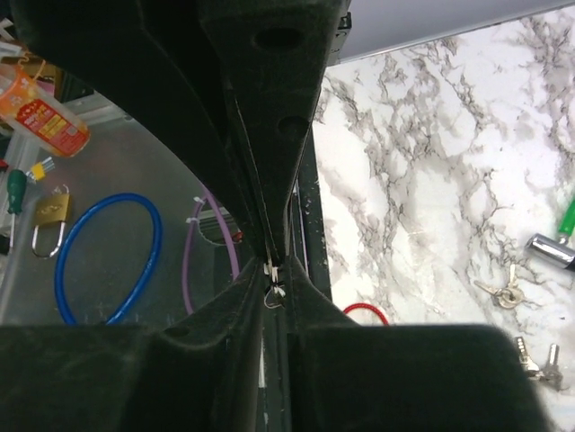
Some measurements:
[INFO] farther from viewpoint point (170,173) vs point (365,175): point (170,173)
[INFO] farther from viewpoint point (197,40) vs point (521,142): point (521,142)
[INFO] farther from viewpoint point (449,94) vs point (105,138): point (105,138)
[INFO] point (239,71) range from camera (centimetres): 6.8
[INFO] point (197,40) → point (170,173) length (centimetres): 53.0
